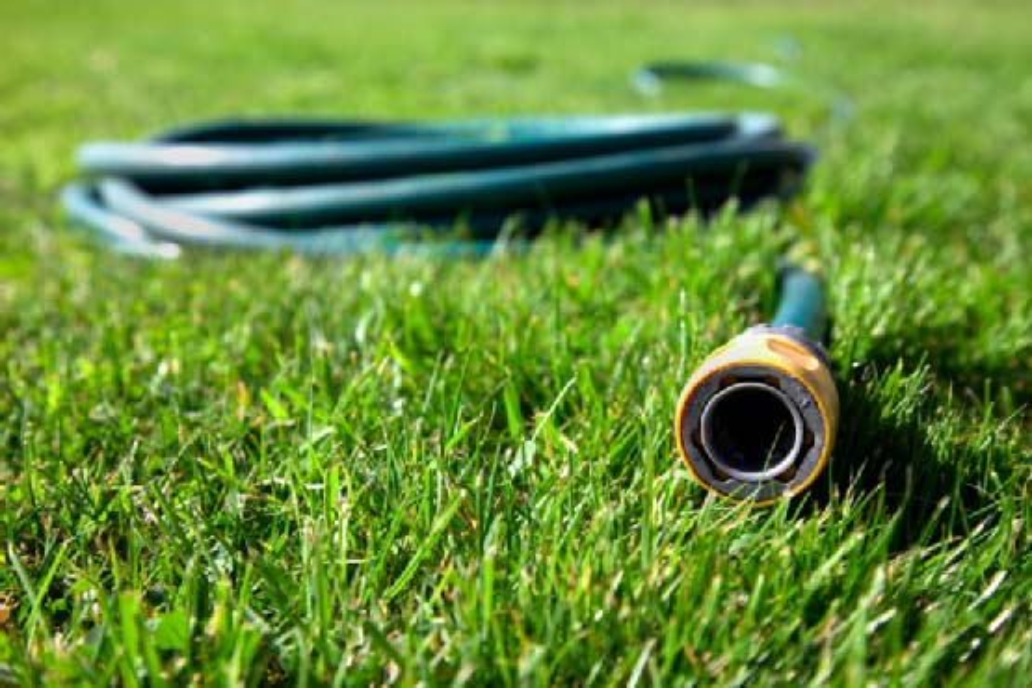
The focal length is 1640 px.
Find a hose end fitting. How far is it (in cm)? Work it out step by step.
Pixel: (759, 415)
Endpoints: (720, 493), (802, 331)
Size in pixels = √((802 - 720)² + (493 - 331)²) = 182 px
True size ≈ 3.8 cm
Depth = focal length · true size / size in pixels = 1640 · 3.8 / 182 = 34.2 cm
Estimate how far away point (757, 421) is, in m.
0.364
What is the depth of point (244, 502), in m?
0.368
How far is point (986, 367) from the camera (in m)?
0.428
